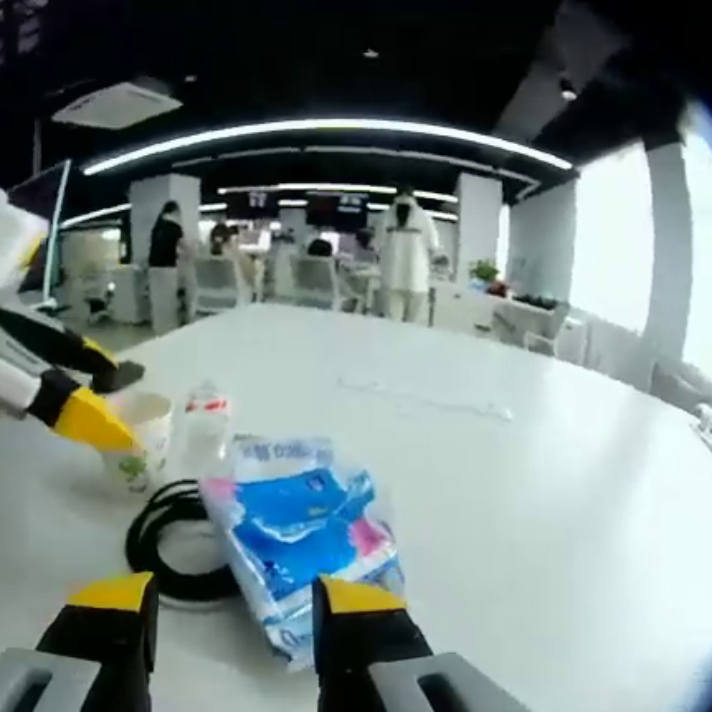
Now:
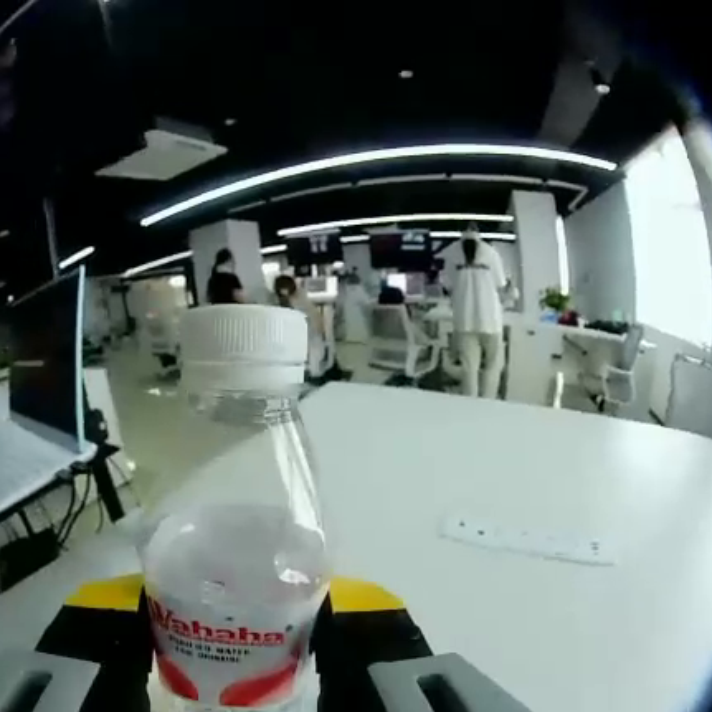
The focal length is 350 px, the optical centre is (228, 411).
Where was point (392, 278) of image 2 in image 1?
[324, 234]
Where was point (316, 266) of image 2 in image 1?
[252, 222]
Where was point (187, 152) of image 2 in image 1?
[142, 104]
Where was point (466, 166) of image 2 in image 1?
[418, 145]
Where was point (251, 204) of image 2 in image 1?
[198, 159]
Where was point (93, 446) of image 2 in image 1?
[54, 302]
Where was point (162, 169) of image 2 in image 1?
[115, 118]
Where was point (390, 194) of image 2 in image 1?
[337, 163]
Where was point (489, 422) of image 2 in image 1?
[400, 336]
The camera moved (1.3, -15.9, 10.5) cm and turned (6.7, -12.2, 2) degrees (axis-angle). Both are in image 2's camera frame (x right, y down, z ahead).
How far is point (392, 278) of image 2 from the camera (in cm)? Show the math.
In image 1: (324, 234)
Lens distortion: too large to triangulate
Depth ≈ 279.4 cm
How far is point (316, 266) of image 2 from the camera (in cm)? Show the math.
In image 1: (252, 222)
Lens distortion: too large to triangulate
Depth ≈ 324.9 cm
